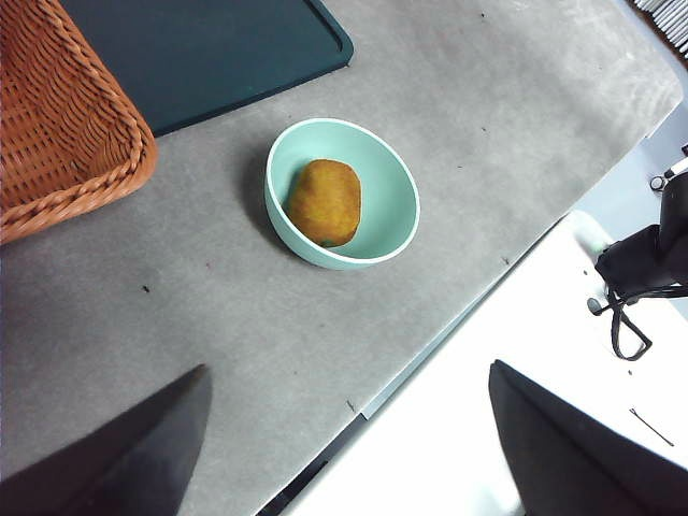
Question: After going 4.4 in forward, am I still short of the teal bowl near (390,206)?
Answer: yes

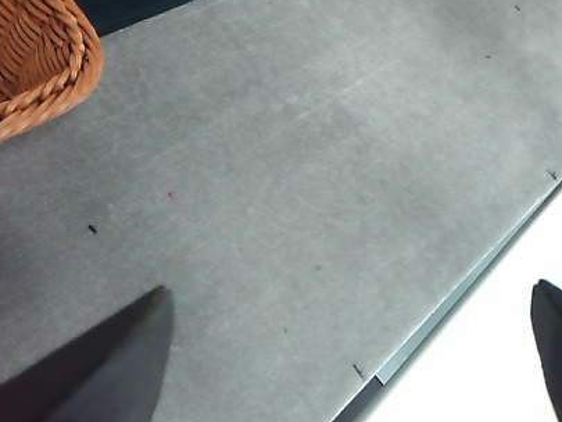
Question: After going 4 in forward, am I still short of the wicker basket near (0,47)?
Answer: yes

